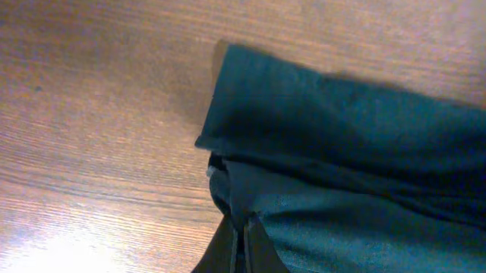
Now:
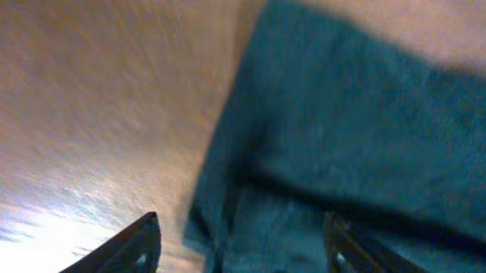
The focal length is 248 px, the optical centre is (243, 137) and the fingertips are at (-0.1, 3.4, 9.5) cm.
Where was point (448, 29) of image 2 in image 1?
[329, 58]
